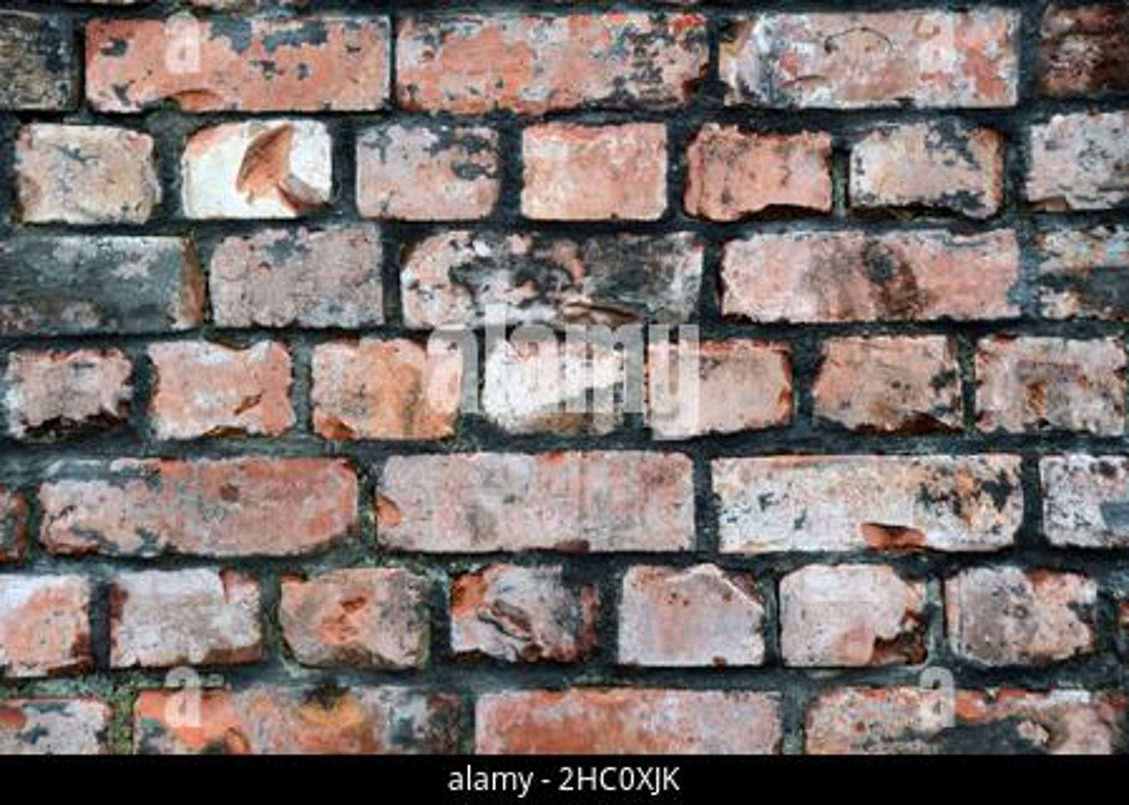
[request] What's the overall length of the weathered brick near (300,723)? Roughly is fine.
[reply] About 0.2 m
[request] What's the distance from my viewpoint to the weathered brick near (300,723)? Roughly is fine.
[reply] About 1.4 m
